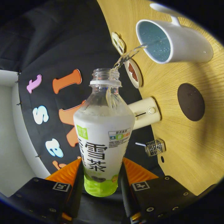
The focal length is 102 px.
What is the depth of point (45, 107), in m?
0.85
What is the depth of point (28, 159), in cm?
158.3
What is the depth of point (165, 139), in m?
0.43
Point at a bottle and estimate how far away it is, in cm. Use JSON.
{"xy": [103, 130], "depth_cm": 7.6}
